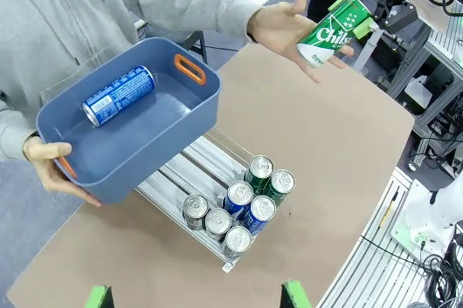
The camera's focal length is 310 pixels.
What gripper opening do I need for the blue can (inches)? 2.1 in.
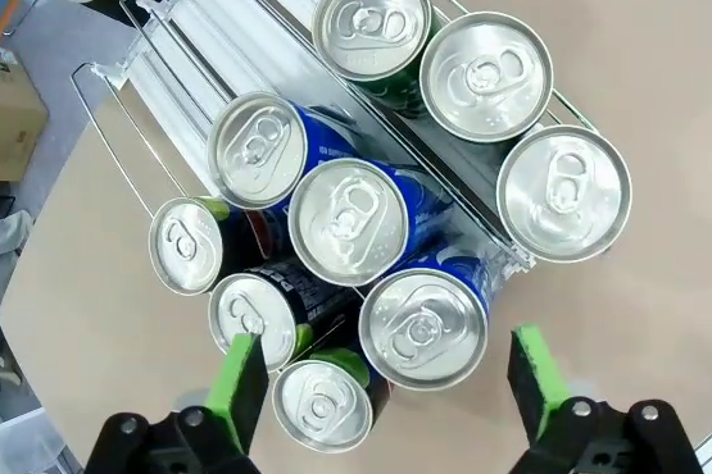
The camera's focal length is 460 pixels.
What gripper opening do I need for the silver can tops (inches)? 2.0 in.
